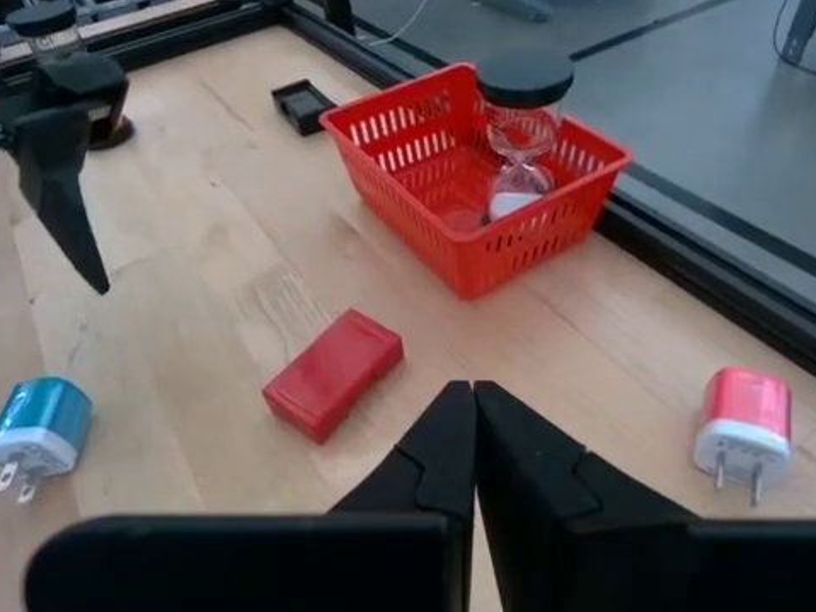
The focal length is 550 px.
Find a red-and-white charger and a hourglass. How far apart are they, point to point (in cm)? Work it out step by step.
Red-and-white charger: pixel (743, 423), depth ~ 20.4 cm
Hourglass: pixel (522, 125), depth ~ 26.8 cm
Gap in the image plane ~ 15.0 cm
Depth gap = 26.8 - 20.4 = 6.4 cm
Distance = sqrt(gap in the image plane**2 + depth gap**2) = sqrt(15.0**2 + 6.4**2) = 16.3 cm
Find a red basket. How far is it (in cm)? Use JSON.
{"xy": [448, 169], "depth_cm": 38.2}
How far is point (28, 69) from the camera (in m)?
0.552
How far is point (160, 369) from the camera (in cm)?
28.5
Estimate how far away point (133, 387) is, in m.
0.279
